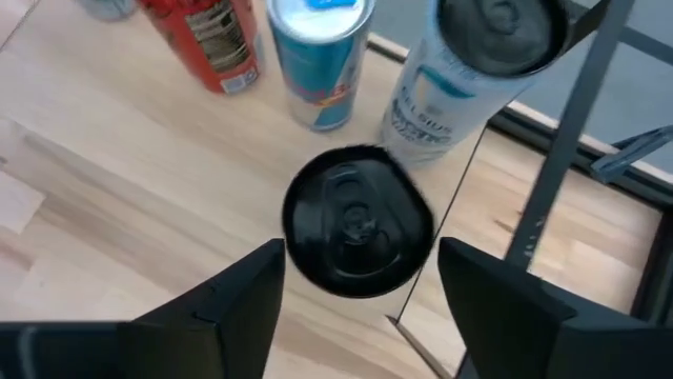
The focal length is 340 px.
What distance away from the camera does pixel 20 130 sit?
0.329m

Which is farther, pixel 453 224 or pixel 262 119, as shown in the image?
pixel 453 224

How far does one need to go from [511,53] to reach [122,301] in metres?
0.350

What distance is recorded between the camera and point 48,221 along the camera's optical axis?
31.5cm

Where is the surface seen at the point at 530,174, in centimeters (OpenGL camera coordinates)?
(19.2, 1.7, -33.1)

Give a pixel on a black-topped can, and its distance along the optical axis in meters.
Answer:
(358, 234), 0.117 meters

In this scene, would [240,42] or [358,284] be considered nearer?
[358,284]

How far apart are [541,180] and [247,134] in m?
0.221

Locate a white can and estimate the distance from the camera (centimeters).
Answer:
[478, 73], 13.4 centimeters

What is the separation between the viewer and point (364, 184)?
0.120 m

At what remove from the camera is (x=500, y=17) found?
5.33 inches

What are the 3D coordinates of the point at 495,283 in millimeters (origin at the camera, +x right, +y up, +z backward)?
(36, -20, -75)

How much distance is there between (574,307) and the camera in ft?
0.204

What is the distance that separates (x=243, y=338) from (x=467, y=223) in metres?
0.289

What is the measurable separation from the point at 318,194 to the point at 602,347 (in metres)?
0.088

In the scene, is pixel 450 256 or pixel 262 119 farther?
pixel 262 119

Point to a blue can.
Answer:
(314, 58)

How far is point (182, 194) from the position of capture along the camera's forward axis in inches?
10.96

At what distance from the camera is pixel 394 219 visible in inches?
4.65

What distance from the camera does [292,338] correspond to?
30.4 centimetres
